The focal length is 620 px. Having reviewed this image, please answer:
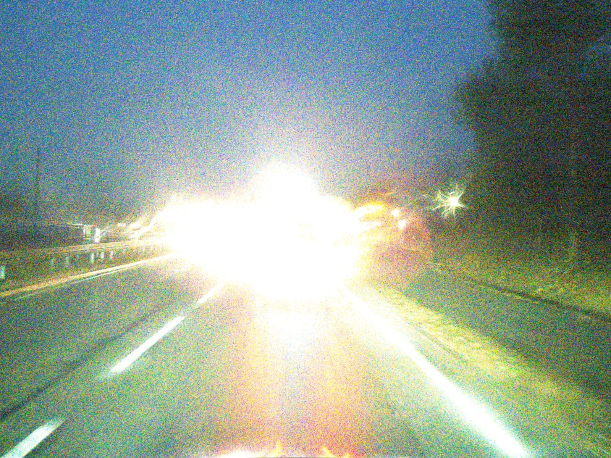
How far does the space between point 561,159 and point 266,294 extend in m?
10.5

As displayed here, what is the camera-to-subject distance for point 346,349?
783 cm

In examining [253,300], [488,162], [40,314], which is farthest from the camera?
[488,162]

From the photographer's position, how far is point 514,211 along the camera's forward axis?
1165 inches

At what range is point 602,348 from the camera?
7.76 meters

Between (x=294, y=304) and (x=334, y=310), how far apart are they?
0.77m

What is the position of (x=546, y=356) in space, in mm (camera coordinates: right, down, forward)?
(2747, 1391, 7099)

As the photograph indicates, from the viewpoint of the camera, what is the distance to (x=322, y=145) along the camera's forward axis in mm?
78371

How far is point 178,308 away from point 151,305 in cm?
57

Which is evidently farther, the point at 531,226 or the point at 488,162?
the point at 488,162

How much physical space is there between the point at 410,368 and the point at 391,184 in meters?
63.1

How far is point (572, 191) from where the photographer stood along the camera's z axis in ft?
55.8

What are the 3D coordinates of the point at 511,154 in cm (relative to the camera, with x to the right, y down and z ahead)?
(924, -319, 2790)

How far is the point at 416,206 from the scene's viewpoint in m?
69.1

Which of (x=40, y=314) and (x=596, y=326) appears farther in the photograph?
(x=40, y=314)

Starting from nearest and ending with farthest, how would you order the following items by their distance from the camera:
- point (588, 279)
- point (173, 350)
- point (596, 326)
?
point (173, 350), point (596, 326), point (588, 279)

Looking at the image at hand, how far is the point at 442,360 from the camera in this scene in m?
7.40

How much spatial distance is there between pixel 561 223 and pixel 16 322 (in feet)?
46.1

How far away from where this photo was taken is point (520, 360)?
6.92m

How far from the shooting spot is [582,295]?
13817 mm

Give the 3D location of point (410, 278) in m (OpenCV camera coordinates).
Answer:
(2.97, 1.35, 17.58)

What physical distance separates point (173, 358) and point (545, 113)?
49.4 ft

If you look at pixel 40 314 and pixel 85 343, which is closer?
pixel 85 343
